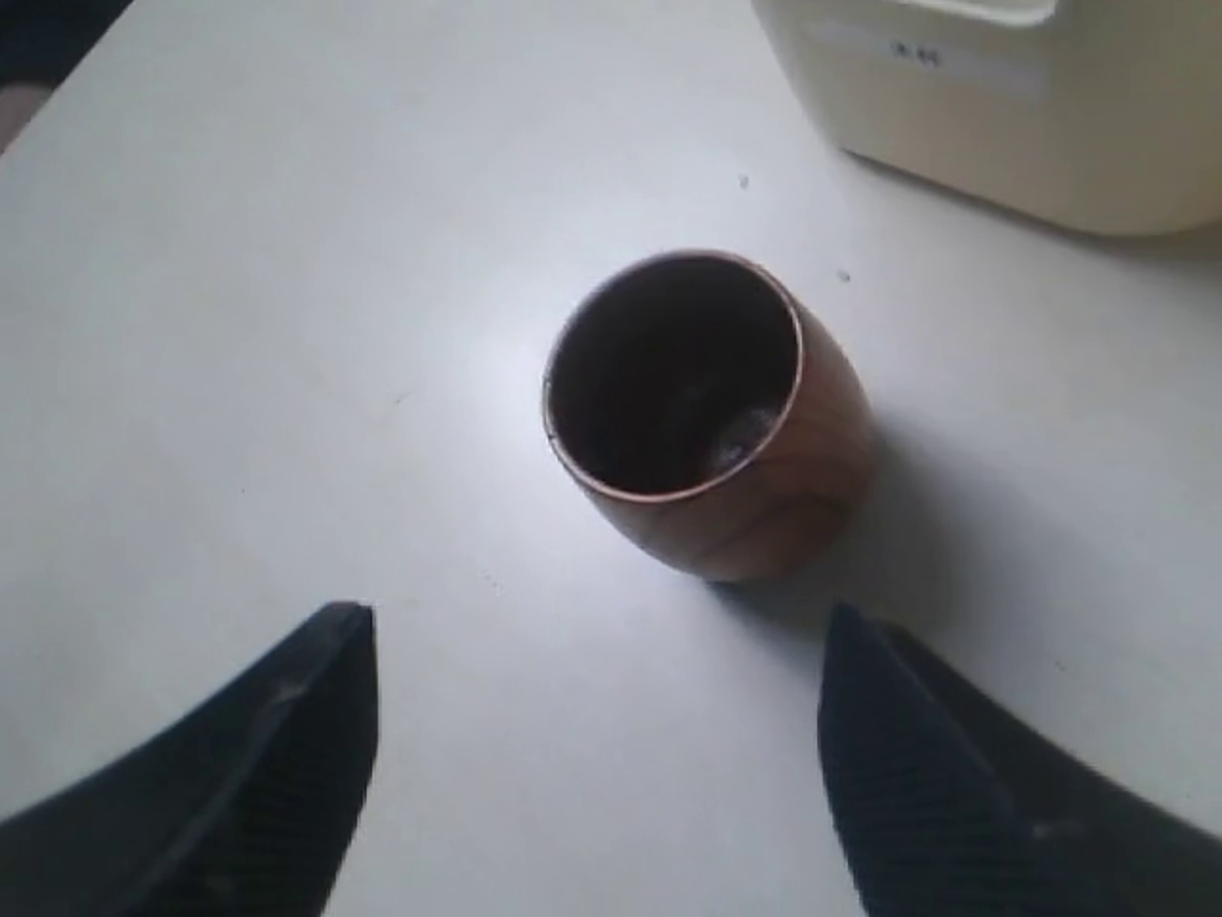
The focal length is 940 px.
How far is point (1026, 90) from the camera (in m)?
0.214
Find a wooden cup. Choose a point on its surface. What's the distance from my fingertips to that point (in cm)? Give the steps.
Where the fingertips would meet: pixel (603, 668), depth ≈ 12.0 cm
Wooden cup: pixel (707, 411), depth ≈ 28.2 cm
Forward = object depth − fingertip depth = 28.2 − 12.0 = 16.2 cm
Right of the fingertips ≈ 3.0 cm
Down from the fingertips ≈ -3.4 cm
Distance = √(forward² + right² + down²) = √(16.2² + 3.0² + (-3.4)²) = 16.8 cm
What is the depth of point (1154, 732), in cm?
21.6
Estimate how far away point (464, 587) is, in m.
0.314
